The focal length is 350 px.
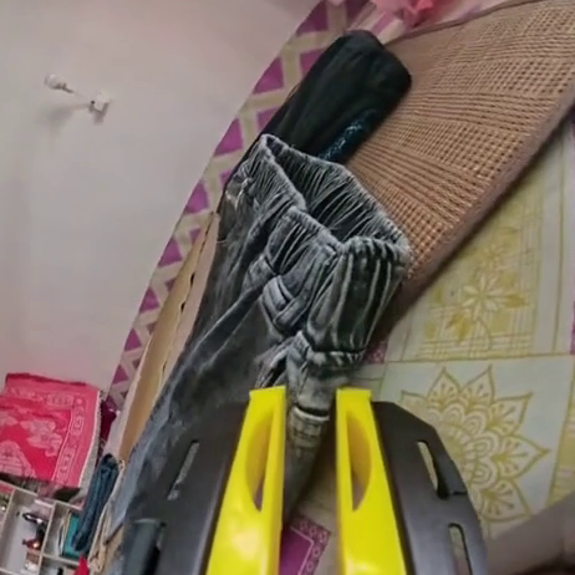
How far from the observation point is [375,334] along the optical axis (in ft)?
0.916

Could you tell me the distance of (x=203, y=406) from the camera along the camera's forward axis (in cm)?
47.7

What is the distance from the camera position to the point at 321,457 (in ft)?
0.845

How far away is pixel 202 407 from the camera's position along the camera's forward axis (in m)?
0.477

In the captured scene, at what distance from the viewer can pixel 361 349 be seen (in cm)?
25.8

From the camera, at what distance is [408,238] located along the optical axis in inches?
11.91
